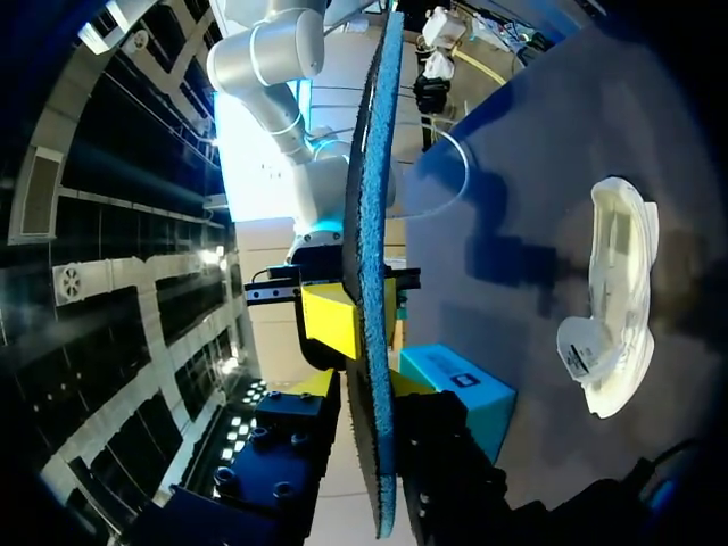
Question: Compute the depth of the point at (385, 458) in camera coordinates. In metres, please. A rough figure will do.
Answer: 0.07 metres

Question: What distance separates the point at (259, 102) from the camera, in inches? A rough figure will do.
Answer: 12 inches

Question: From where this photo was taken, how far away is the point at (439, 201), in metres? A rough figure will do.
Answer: 0.69 metres

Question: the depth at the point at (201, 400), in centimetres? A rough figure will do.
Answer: 470 centimetres

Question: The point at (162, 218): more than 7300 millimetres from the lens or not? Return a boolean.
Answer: false

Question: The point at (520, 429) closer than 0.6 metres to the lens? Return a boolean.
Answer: true

